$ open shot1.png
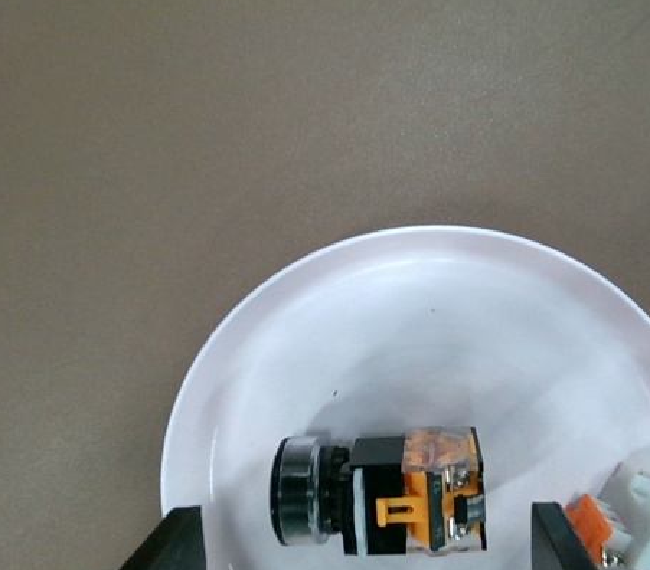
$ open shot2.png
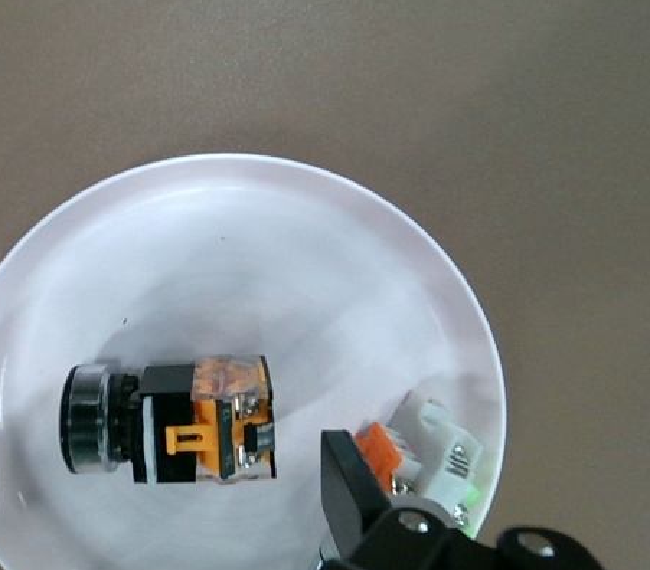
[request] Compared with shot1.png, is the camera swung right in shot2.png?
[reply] yes
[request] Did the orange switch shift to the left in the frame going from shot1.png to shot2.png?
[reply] yes
